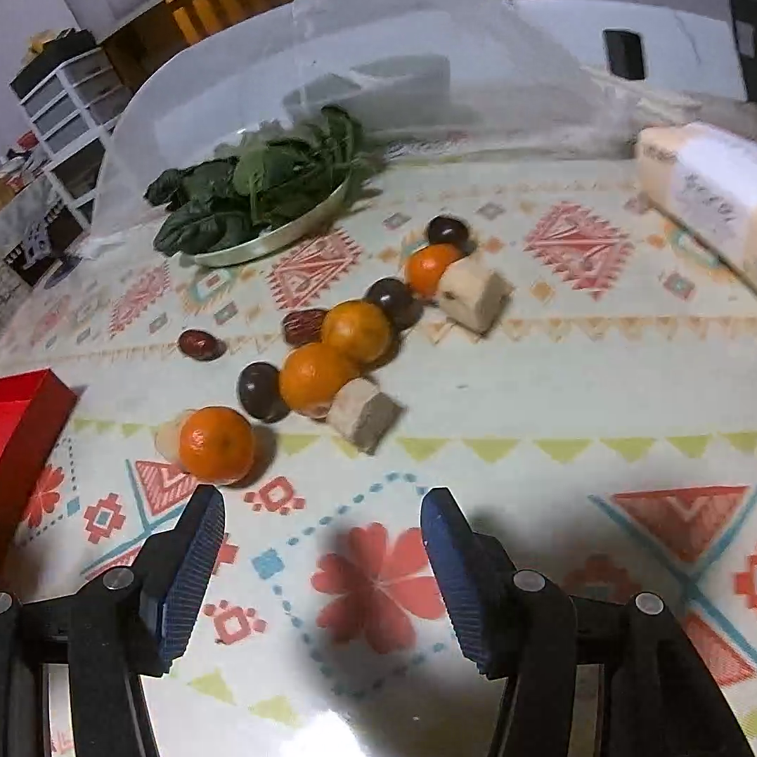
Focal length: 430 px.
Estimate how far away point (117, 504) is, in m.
0.222
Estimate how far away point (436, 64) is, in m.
0.323
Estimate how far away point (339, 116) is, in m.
0.322
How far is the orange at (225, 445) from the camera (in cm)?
19.8
